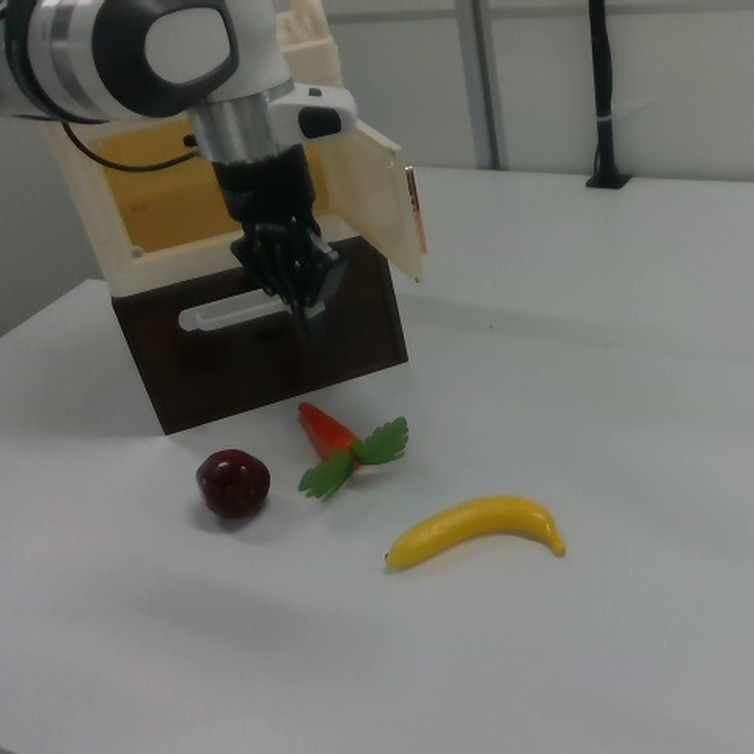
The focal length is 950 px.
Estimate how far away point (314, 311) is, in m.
0.857
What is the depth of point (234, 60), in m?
0.695
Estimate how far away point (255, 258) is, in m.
0.858
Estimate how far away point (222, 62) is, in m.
0.676
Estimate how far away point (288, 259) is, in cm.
81.3
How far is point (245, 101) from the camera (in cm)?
72.6
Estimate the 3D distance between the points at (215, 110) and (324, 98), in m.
0.084
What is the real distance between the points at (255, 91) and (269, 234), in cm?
12.9
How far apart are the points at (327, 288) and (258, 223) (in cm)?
8.7
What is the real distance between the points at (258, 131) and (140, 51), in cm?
12.4
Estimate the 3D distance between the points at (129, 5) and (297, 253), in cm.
24.1
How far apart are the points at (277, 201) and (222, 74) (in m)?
0.116
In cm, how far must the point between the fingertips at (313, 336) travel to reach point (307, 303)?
4.3
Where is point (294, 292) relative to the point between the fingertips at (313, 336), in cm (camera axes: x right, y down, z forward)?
-0.9, -3.7, -4.0
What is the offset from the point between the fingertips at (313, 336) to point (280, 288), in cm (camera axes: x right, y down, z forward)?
-2.4, -4.2, -3.0
